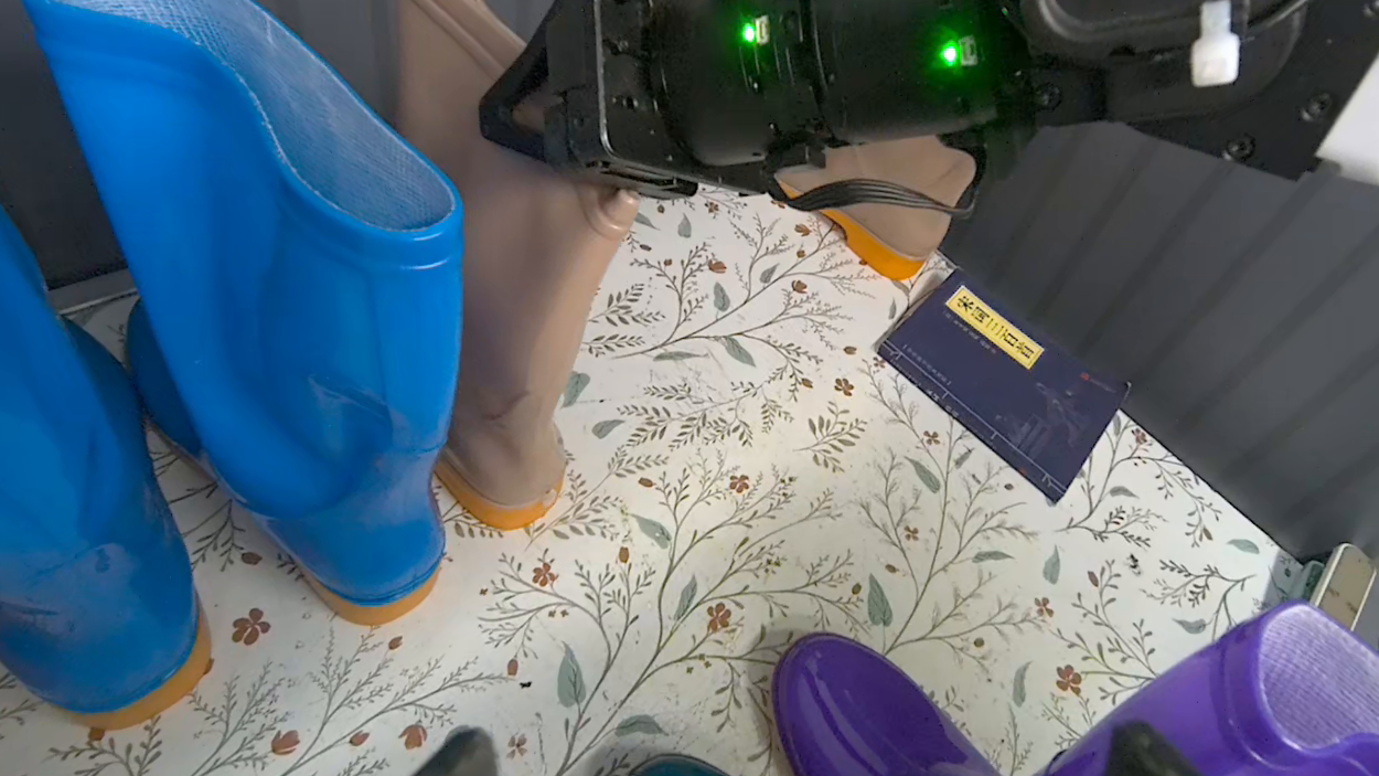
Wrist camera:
Check the length of the dark blue book at <998, 376>. Answer in centimeters. No need to be exact.
=> about 18 centimeters
Depth-wise, which is further back, the wall-side beige boot at <549, 224> or the bright blue rain boot at <285, 220>?
=> the wall-side beige boot
How far are the wall-side beige boot at <549, 224> and the bright blue rain boot at <285, 220> from each other in centimeters? No need to be exact.
=> about 9 centimeters
Report the depth value at the dark blue book at <998, 376>. Answer in centimeters. No need to be exact.
=> about 63 centimeters
